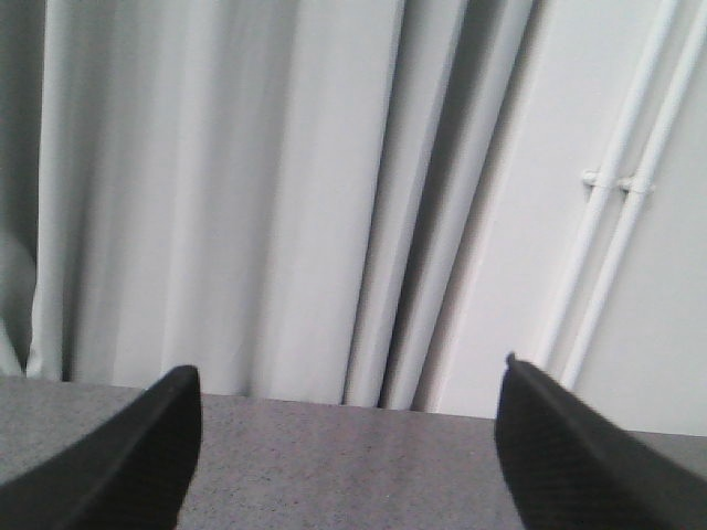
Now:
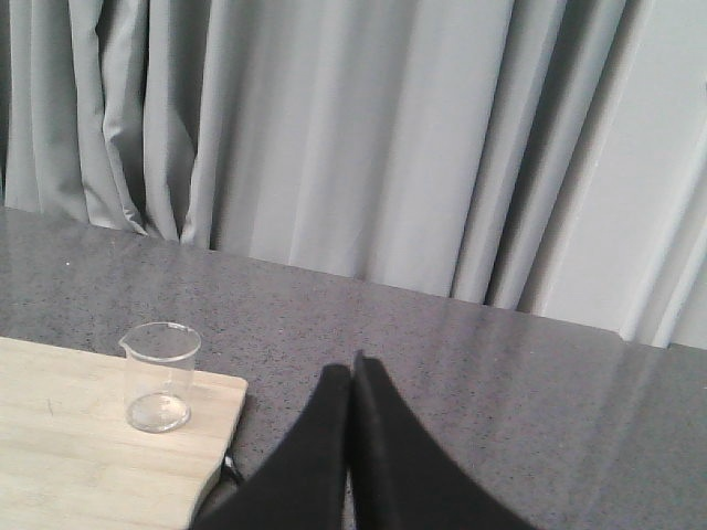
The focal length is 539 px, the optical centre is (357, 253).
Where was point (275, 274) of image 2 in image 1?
hidden
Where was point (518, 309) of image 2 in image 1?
[412, 408]
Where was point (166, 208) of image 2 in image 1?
[3, 341]
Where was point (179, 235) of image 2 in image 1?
[23, 369]
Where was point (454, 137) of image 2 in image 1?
[333, 244]
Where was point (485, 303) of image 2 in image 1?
[378, 406]
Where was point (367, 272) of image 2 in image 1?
[251, 385]
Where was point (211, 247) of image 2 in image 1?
[64, 379]
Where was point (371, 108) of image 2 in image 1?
[240, 218]
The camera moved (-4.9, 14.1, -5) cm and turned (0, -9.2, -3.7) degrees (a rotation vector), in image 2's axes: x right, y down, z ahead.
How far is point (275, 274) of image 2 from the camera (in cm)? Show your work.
Same point in image 1: hidden, so can't triangulate
Estimated depth ≈ 72.7 cm
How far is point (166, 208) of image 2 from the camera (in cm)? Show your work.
Same point in image 1: (3, 341)
Lens distortion: small
Without the rotation = (3, 341) rotated by (0, 9.2, 3.7) degrees = (112, 315)
Shift in y = 315 - 208 = 107 px
Pixels from centre = 315 - 253 = 62 px
Depth = (focal length · move down - pixels from centre · move ahead) / shift = (539 · 14.1 - 62 · (-5)) / 107 = (7599.9 - (-310)) / 107 = 7909.9 / 107 = 73.9 cm
